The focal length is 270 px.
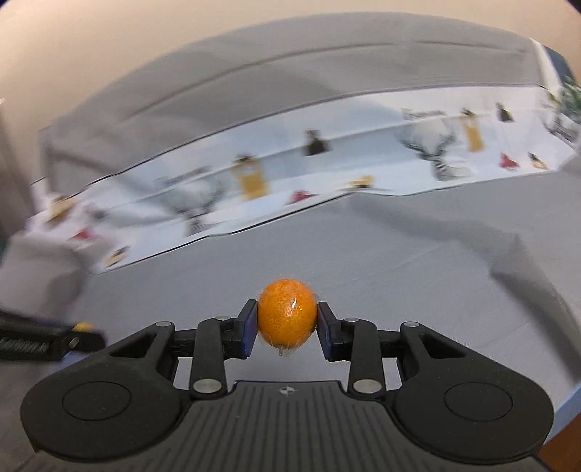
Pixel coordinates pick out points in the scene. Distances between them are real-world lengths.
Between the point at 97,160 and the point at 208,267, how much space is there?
43.6cm

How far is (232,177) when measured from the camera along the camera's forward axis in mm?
623

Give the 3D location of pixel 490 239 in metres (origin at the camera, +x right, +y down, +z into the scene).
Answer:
(0.323, -0.006, 0.347)

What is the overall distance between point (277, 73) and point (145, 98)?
322 millimetres

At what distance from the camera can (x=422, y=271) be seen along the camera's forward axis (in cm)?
37.3

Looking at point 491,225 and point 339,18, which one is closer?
point 491,225

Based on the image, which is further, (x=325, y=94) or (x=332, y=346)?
(x=325, y=94)

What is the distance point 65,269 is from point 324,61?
73.4 cm

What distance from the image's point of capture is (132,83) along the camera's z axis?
506 millimetres

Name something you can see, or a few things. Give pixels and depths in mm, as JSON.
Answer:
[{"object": "orange", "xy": [286, 318], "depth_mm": 120}]

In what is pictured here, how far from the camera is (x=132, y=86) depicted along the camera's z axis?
0.508m

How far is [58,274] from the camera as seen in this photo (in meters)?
0.414

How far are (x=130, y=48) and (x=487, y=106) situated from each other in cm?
106.7

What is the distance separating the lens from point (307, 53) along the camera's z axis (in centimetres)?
50.4

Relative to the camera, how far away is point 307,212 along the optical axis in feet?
1.796

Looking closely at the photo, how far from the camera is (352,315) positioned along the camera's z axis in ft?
1.143

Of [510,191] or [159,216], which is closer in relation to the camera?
[510,191]

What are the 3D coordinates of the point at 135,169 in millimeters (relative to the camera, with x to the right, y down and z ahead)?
(-378, -180, 578)
